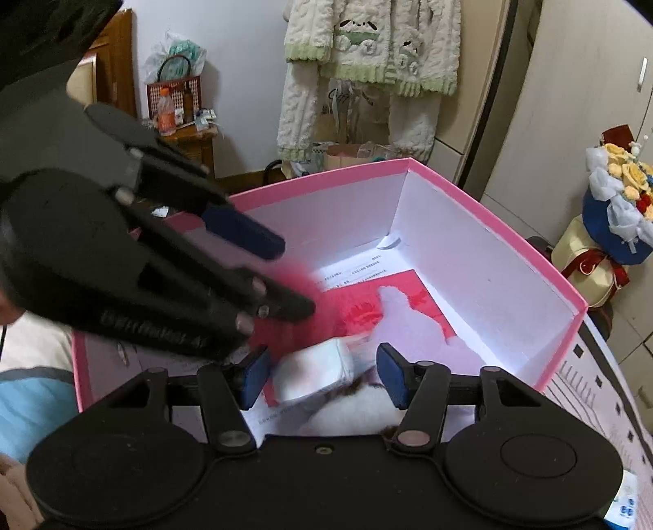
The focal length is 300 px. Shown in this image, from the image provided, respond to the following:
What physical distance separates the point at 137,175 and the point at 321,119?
1.37 meters

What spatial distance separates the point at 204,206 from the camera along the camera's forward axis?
0.499 feet

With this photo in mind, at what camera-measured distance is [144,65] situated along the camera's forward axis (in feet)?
2.80

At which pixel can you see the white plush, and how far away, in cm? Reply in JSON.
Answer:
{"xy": [355, 412], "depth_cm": 14.7}

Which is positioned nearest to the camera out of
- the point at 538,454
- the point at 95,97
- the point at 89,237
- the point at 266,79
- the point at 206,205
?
the point at 538,454

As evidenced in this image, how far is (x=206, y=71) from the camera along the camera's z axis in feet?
3.35

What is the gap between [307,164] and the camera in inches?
46.05

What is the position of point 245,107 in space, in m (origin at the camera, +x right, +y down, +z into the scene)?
(-0.369, -0.829, 1.238)

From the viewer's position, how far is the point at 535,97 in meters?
0.56

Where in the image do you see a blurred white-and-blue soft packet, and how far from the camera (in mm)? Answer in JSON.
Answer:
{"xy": [314, 375], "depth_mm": 131}

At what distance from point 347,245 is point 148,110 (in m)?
1.22

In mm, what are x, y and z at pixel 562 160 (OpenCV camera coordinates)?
(637, -325, 575)

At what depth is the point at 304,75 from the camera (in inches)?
28.73

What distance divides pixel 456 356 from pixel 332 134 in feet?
4.45

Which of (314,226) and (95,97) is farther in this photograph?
(95,97)

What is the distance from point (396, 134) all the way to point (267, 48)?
2.375 feet

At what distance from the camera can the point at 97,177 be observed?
8.0 centimetres

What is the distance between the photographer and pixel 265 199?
0.683ft

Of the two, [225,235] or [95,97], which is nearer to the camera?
[225,235]
